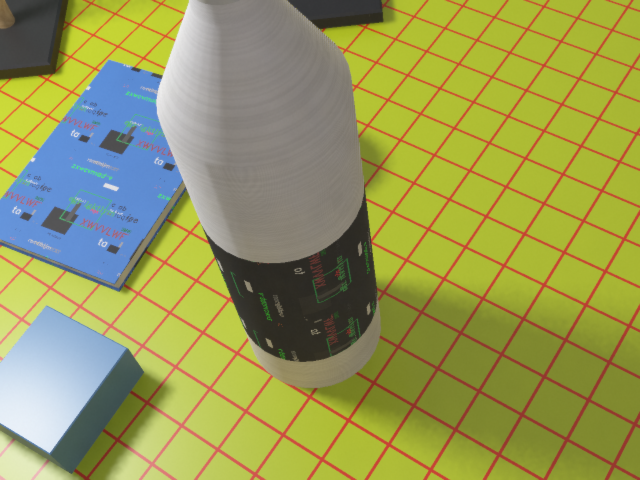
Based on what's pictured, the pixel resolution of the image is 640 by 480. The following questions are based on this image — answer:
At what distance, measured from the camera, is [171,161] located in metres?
0.66

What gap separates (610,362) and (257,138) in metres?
0.30

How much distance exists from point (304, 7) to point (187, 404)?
35.1 centimetres

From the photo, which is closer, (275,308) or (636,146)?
(275,308)

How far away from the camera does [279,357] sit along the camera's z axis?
52.9 cm

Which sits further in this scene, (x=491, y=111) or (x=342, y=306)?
(x=491, y=111)

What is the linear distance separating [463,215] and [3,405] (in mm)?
329

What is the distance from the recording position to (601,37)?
694 mm

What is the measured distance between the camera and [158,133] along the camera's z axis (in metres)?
0.68

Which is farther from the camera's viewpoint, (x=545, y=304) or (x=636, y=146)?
(x=636, y=146)

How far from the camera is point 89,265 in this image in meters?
0.62

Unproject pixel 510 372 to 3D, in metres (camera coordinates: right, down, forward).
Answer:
(0.120, 0.083, 0.550)

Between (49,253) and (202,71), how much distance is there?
323 mm

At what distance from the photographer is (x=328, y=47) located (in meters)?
0.38

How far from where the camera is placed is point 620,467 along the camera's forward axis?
51.1 centimetres

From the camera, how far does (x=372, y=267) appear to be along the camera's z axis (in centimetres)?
50.6

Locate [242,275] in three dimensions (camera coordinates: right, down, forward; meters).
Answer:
(-0.040, 0.018, 0.451)

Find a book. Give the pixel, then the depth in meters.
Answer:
(97, 182), 0.657 meters
